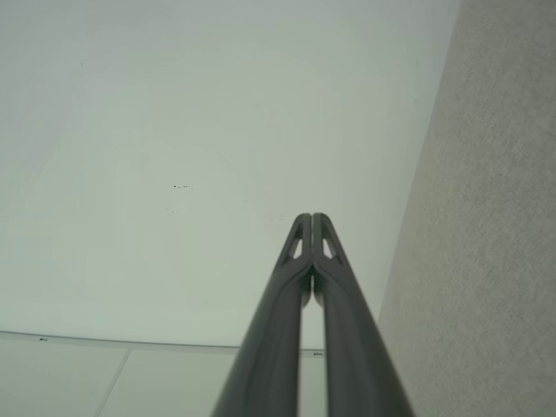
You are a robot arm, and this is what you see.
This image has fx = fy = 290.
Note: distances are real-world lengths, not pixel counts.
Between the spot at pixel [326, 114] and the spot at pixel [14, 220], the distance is 0.830 metres.
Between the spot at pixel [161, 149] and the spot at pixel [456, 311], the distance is 0.631 metres.
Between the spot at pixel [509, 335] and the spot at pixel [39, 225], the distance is 0.971 metres.
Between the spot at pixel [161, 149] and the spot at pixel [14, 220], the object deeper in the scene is the spot at pixel [14, 220].
